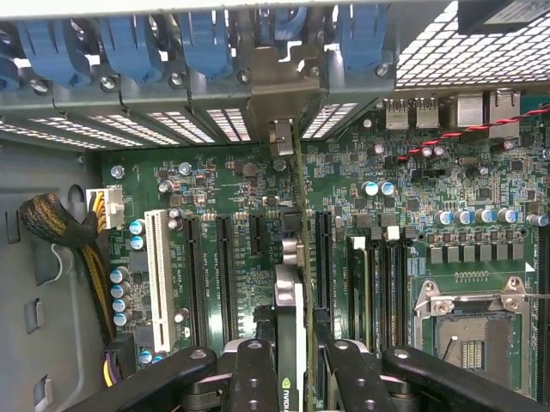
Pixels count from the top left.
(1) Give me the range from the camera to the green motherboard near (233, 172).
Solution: 0.210 m from the camera.
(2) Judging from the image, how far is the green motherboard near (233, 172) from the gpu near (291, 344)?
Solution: That's roughly 0.114 m.
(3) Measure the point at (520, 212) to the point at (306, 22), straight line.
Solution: It's about 0.198 m.
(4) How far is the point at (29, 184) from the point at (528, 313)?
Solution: ~0.297 m
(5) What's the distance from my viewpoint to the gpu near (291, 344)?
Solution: Around 0.133 m.
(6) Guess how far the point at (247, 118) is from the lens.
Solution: Its depth is about 0.134 m.
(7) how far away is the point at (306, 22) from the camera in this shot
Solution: 0.095 m from the camera.
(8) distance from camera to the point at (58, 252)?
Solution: The point at (58, 252) sits about 0.165 m away.
